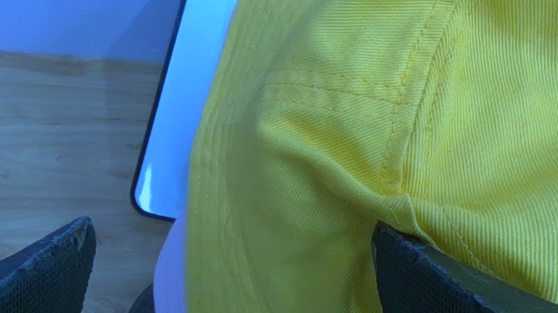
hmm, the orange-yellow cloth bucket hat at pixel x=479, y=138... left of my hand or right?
Right.
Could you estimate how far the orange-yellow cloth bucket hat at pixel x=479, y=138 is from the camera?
~5.2 inches.
